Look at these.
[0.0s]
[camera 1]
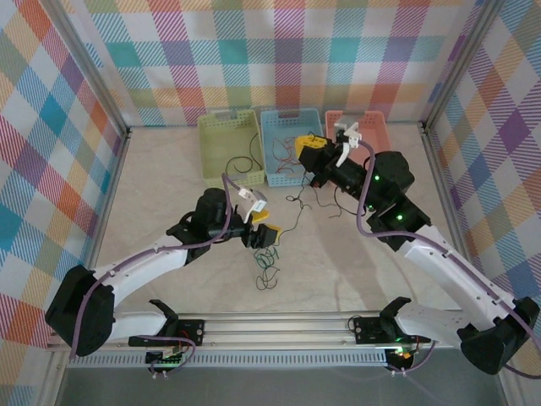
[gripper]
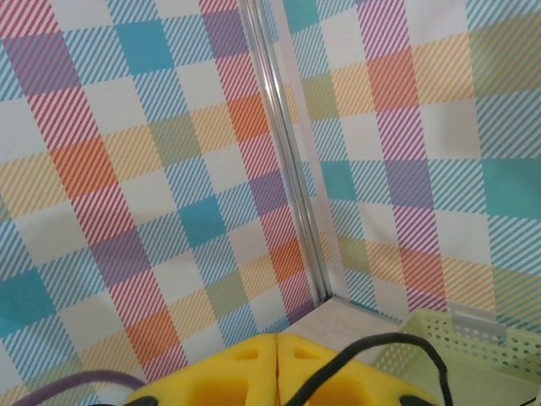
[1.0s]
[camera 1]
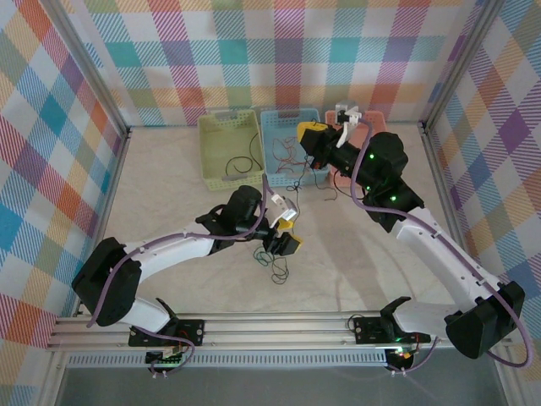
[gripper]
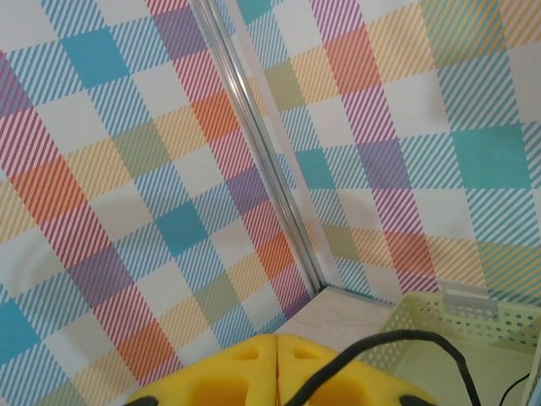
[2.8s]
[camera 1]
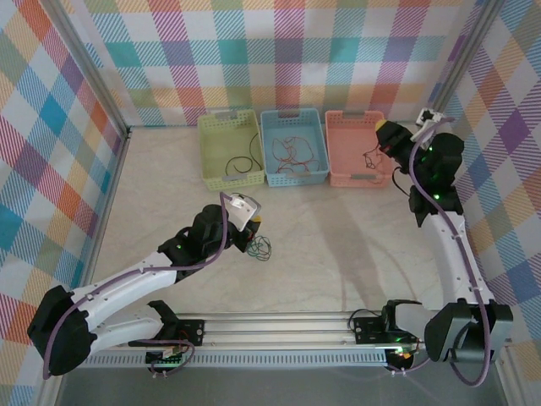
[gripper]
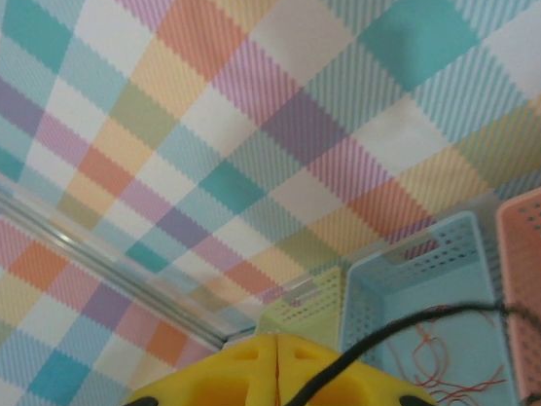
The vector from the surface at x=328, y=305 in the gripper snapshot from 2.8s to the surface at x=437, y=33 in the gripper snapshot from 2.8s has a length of 475 mm.
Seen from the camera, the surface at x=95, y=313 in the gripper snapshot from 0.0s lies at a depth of 684 mm.
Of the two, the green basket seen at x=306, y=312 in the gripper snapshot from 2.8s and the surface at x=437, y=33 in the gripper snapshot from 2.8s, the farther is the green basket seen at x=306, y=312 in the gripper snapshot from 2.8s.
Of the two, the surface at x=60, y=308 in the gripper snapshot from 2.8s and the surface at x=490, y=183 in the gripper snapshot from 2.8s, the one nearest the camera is the surface at x=490, y=183 in the gripper snapshot from 2.8s.
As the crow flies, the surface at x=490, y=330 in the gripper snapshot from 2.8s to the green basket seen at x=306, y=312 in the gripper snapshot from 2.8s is 336 mm.
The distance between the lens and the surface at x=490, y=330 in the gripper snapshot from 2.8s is 447 mm.
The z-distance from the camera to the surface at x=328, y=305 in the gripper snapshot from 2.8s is 693 mm.
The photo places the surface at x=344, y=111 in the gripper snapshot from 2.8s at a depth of 476 mm.
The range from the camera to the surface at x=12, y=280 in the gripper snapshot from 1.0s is 609 mm.
